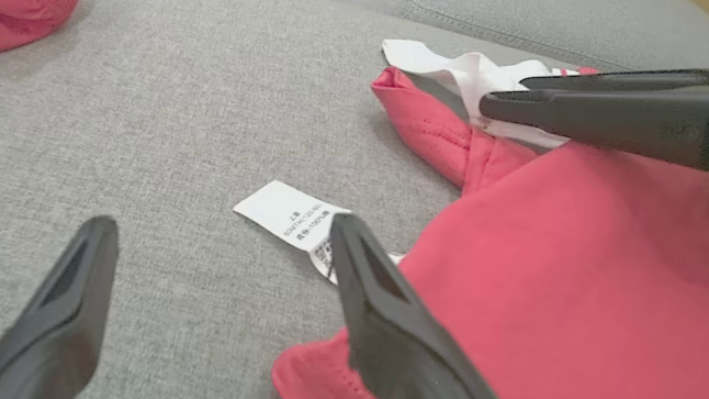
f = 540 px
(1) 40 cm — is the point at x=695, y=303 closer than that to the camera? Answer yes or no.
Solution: Yes.
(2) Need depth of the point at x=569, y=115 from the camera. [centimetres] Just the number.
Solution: 21.7
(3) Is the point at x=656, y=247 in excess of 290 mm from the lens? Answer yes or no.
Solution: No.
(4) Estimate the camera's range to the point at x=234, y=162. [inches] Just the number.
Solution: 8.3
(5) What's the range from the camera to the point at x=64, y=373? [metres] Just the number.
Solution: 0.072
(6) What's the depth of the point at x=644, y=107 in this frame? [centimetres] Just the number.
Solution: 19.8
